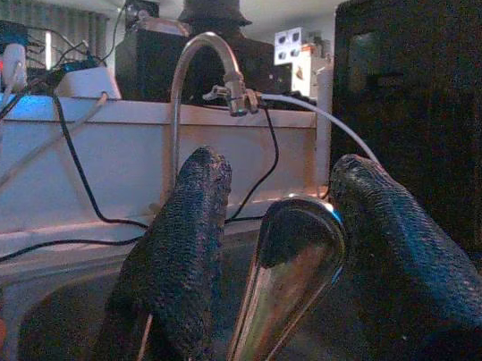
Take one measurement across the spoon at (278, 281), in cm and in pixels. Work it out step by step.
Real size ~ 2.0 cm
Opposite edges: (248, 273), (321, 293)
Size in the image = sqrt((321 - 248)**2 + (293 - 273)**2) = 76 px
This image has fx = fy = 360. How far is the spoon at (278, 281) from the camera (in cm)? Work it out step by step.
Distance = focal length * real size / size in the image = 360 * 2.0 / 76 = 9.5 cm
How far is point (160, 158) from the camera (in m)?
0.61
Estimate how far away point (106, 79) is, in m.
0.51
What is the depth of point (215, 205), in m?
0.08
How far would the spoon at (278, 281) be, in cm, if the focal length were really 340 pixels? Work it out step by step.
Distance = focal length * real size / size in the image = 340 * 2.0 / 76 = 8.9 cm
